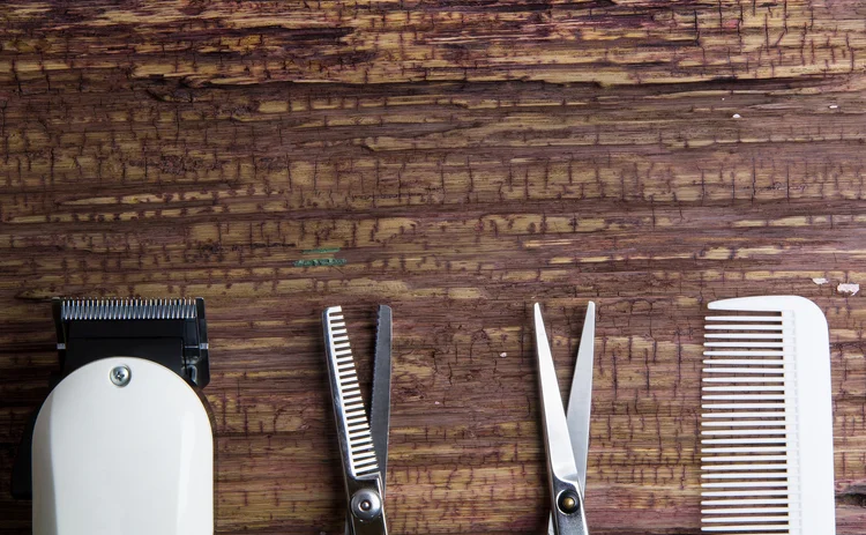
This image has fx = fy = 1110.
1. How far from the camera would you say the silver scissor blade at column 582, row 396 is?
37 cm or so.
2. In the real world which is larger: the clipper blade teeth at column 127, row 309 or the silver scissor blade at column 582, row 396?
I think the silver scissor blade.
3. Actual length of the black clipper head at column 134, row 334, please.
It's 5 cm long.
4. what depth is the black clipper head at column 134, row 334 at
It's roughly 35 cm from the lens.
